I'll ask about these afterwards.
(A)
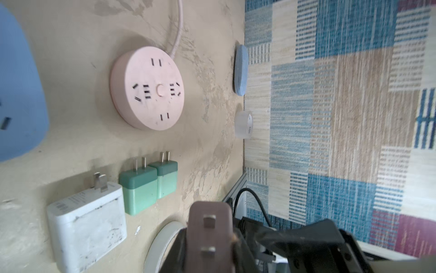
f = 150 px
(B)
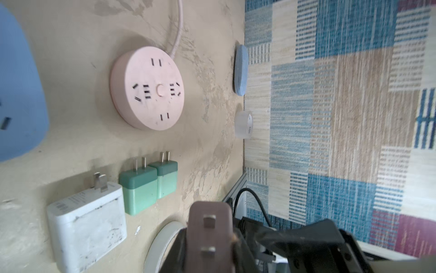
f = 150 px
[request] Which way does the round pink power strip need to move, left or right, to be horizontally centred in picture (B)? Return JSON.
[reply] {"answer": "right"}
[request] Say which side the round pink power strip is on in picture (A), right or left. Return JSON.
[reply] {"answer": "left"}
